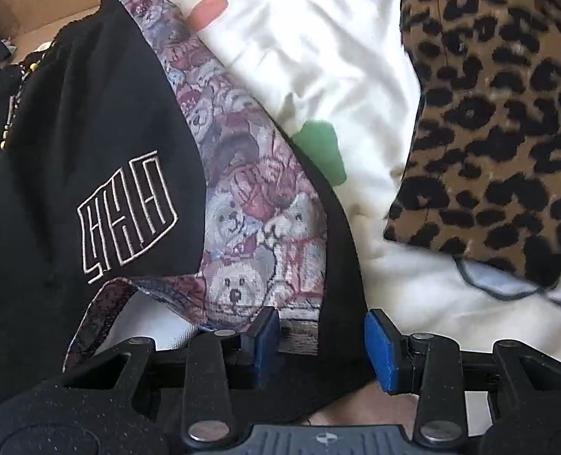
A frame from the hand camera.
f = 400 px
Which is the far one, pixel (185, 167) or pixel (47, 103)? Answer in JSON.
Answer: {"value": "pixel (47, 103)"}
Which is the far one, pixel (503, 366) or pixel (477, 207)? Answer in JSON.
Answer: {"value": "pixel (477, 207)"}
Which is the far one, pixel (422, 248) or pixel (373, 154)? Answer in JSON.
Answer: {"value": "pixel (373, 154)"}
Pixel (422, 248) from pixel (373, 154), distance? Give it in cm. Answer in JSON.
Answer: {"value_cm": 7}
